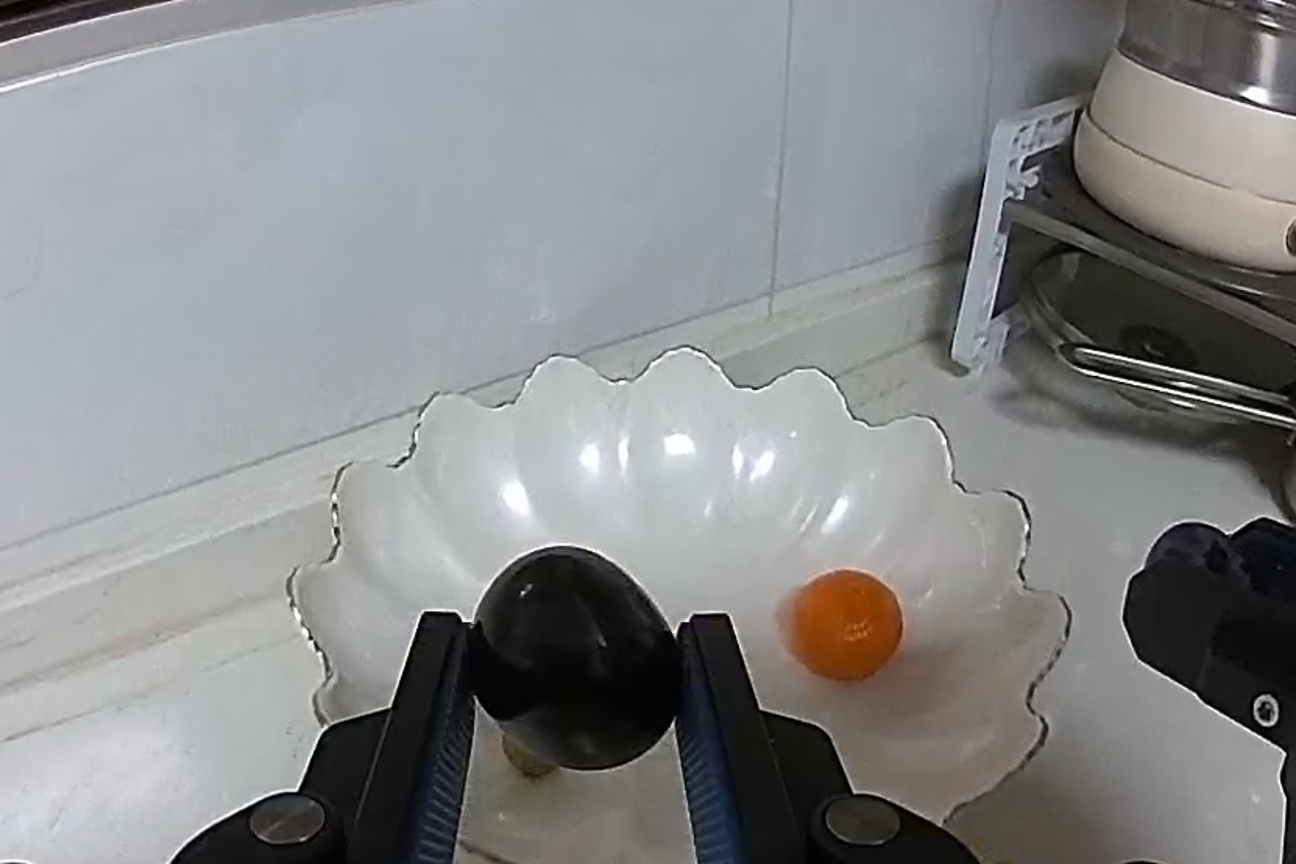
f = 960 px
Give your best guess for how wide the orange fruit is. Round it. 5 centimeters
Is the dark grape small enough across to fit a 6 centimeters opening? Reply YES or NO. YES
From this vantage point, how far off is the orange fruit? Round it. 36 centimeters
